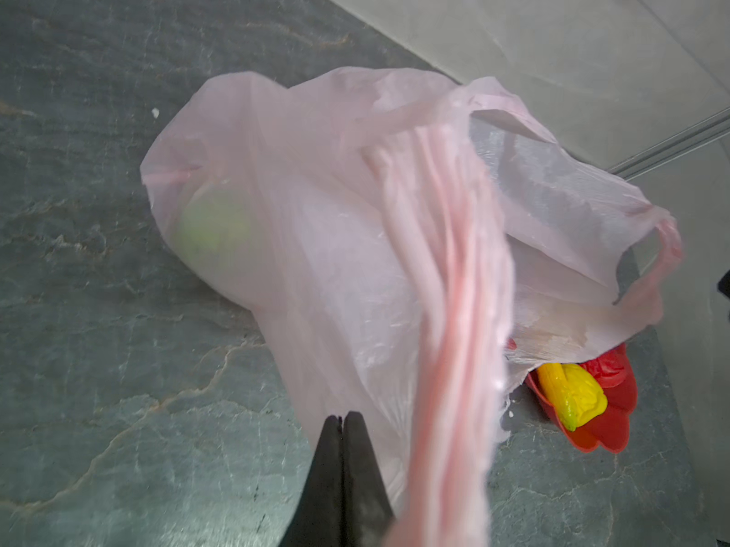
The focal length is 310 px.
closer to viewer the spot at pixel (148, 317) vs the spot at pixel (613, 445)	the spot at pixel (148, 317)
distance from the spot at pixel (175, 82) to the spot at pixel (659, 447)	89.1cm
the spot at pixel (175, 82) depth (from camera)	31.8cm
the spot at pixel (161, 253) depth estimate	26.9cm
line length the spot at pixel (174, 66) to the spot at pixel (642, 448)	85.7cm
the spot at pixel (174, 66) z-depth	32.2cm
